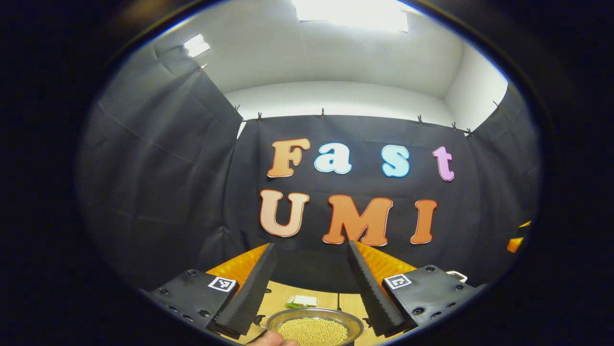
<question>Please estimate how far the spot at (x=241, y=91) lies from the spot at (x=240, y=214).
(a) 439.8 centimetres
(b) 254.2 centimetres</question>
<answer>b</answer>
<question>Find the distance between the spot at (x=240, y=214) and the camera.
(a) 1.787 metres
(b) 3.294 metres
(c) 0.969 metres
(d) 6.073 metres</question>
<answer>c</answer>
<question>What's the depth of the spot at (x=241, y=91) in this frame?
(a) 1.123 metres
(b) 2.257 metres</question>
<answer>b</answer>
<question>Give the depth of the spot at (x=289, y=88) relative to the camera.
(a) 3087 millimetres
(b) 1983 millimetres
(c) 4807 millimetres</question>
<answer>b</answer>
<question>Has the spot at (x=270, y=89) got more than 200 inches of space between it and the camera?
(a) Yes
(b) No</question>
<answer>b</answer>
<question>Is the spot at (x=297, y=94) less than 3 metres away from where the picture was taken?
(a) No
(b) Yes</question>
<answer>b</answer>
